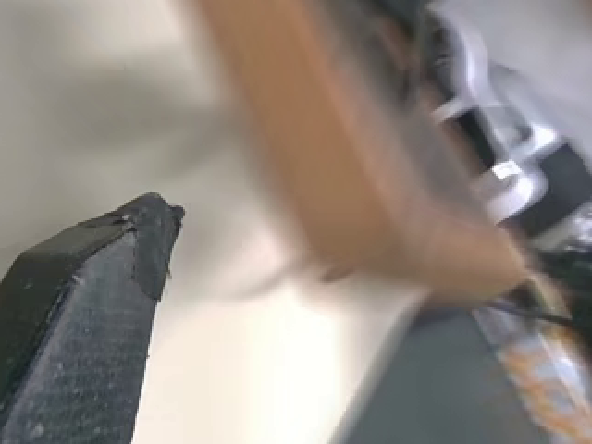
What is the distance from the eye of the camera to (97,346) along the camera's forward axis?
3.11 inches

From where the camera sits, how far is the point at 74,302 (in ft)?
0.240

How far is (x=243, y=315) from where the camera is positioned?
11.17 inches

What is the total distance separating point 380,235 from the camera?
4.22 inches

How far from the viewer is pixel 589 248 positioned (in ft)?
1.209

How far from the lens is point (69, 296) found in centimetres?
7.3

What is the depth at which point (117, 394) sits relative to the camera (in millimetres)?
86

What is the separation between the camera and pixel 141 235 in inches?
3.70

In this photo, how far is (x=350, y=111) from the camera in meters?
0.109
